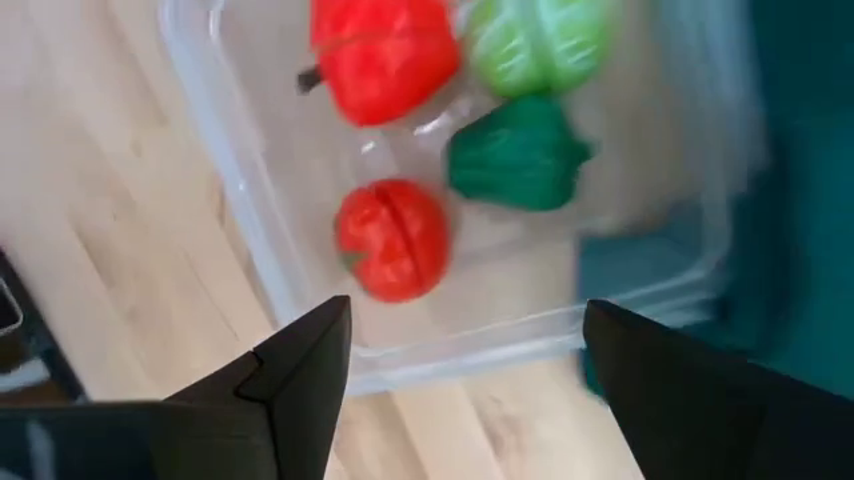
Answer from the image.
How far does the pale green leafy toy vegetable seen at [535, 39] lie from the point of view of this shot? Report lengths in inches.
It's roughly 5.9 in from the lens.

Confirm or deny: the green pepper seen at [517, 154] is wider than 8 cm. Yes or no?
No.

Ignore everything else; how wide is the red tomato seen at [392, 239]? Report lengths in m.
Just about 0.044 m.

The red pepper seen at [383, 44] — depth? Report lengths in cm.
That's 15.3 cm.

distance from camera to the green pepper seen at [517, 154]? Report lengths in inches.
Depth: 6.3 in.

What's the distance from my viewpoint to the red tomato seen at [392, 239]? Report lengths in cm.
Depth: 16.9 cm.

